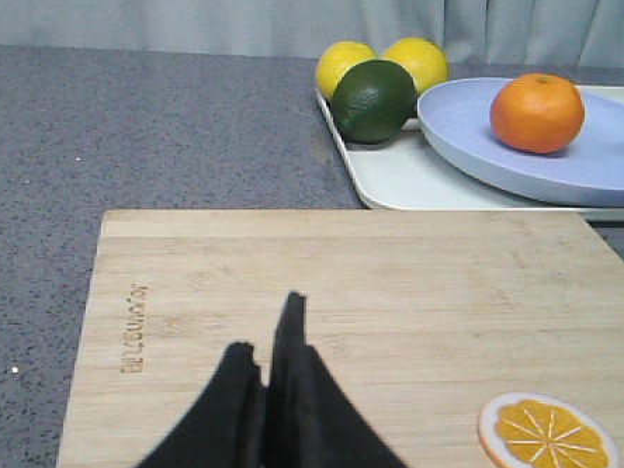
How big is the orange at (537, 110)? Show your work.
Real size ≈ 6.7 cm
Endpoints: (537, 73), (537, 152)
Size in the image = 152 - 73 = 79 px
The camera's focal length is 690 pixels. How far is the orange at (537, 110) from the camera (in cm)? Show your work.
Depth = focal length × real size / size in the image = 690 × 6.7 / 79 = 58.5 cm
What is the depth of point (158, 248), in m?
0.414
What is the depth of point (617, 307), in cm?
39.6
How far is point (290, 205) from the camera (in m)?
0.504
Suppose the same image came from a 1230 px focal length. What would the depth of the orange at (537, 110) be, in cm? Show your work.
Depth = focal length × real size / size in the image = 1230 × 6.7 / 79 = 104.3 cm
